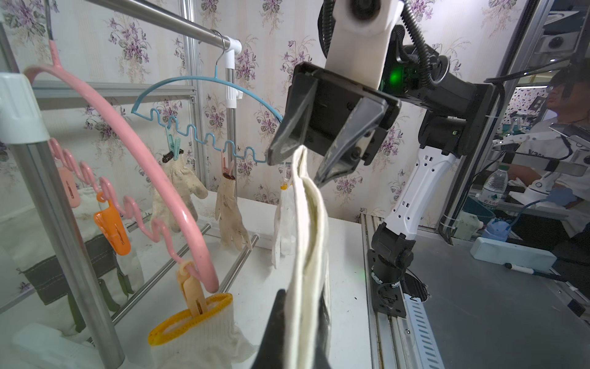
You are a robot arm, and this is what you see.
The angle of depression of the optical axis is 24°.
